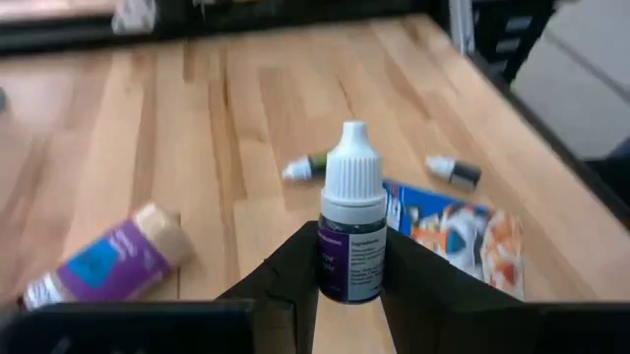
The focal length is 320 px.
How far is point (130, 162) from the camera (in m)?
0.30
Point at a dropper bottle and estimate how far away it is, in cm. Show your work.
Location: (352, 226)
Opposite edges: (348, 302), (358, 121)
Size in the image = sqrt((358 - 348)**2 + (302 - 121)**2) = 181 px
True size ~ 4.8 cm
Distance from the camera = focal length * true size / size in the image = 320 * 4.8 / 181 = 8.5 cm
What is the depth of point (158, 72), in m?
0.39
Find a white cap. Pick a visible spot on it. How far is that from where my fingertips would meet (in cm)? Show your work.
Where the fingertips would meet: pixel (347, 235), depth ~ 11.0 cm
White cap: pixel (352, 192), depth ~ 7.9 cm
Forward = object depth - fingertip depth = 7.9 - 11.0 = -3.1 cm
Right of the fingertips ~ -0.1 cm
Down from the fingertips ~ -1.6 cm
Distance = sqrt(forward**2 + right**2 + down**2) = sqrt((-3.1)**2 + (-0.1)**2 + (-1.6)**2) = 3.5 cm
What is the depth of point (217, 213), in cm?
26.9
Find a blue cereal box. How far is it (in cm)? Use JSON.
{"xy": [471, 232], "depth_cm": 21.5}
